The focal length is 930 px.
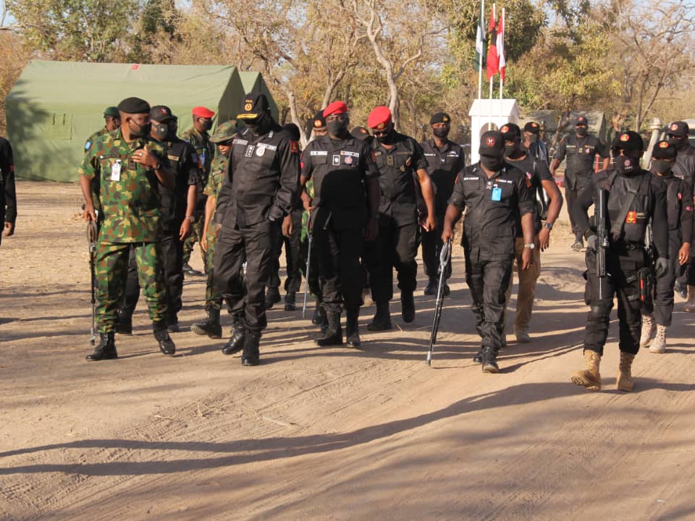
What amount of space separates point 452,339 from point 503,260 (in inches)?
72.1

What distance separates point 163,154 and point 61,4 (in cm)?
3895

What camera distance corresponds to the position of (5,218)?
9.05 meters

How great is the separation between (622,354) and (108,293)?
13.5 feet

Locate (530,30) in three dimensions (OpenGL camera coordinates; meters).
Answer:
(8.37, 10.53, -42.69)

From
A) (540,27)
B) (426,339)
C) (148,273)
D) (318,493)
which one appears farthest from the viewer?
(540,27)

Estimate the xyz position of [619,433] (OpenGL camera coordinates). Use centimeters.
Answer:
(184, -117, -629)

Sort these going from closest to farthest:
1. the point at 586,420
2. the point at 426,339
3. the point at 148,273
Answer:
1. the point at 586,420
2. the point at 148,273
3. the point at 426,339

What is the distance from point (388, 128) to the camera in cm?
924

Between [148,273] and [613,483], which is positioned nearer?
[613,483]

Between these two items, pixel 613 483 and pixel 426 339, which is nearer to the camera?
pixel 613 483

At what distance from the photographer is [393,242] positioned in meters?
9.49

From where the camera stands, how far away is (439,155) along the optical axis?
11297 millimetres

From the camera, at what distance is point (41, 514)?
4.75 meters

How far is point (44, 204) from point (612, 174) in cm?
1923

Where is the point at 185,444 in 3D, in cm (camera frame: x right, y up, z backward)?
(-101, -114, -582)

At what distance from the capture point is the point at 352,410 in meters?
6.79

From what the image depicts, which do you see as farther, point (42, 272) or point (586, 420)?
point (42, 272)

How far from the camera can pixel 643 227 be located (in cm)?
709

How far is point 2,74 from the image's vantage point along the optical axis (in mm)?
44949

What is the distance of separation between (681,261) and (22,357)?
19.9 feet

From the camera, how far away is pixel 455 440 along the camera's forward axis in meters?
5.87

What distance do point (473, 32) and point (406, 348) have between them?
33496 millimetres
